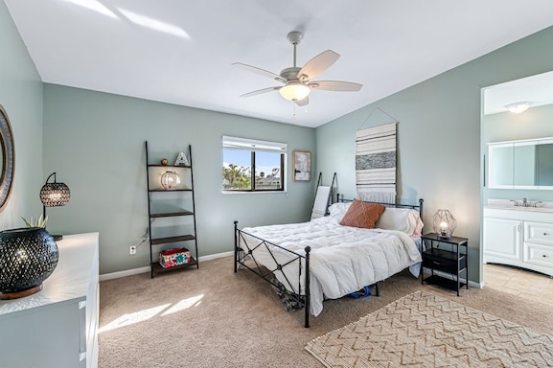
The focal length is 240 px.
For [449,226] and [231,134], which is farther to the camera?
[231,134]

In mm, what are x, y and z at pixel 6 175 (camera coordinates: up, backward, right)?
(58, -1690, -1851)

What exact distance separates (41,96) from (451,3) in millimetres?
4435

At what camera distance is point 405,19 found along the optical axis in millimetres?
2167

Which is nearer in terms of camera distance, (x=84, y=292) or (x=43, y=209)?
(x=84, y=292)

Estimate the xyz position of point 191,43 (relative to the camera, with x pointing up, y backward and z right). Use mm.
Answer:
(1359, -2349, -822)

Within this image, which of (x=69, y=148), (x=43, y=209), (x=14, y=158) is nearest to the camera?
(x=14, y=158)

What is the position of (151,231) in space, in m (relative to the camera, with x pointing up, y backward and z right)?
(-0.70, -3.68, -1.86)

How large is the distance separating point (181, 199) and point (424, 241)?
11.9 ft

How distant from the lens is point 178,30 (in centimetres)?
216

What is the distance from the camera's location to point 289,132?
16.9 ft

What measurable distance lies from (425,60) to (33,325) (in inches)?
159

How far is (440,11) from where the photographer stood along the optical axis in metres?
2.11

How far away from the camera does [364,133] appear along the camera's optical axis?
4346mm

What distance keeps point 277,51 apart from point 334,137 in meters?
2.85

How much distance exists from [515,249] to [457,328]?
2324 mm

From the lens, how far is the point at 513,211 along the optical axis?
141 inches

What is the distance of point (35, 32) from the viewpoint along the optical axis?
210 cm

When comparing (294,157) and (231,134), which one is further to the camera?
(294,157)

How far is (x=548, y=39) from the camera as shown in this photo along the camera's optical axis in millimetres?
2429

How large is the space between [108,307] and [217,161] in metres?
2.45

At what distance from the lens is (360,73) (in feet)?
10.2

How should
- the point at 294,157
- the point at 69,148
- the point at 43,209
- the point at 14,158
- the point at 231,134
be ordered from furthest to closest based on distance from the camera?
the point at 294,157, the point at 231,134, the point at 69,148, the point at 43,209, the point at 14,158
